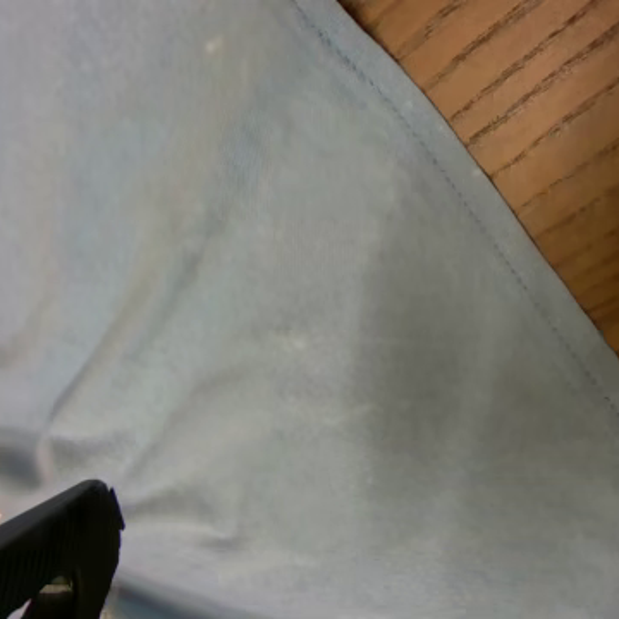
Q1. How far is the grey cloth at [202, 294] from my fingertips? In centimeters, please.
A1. about 12.6 centimeters

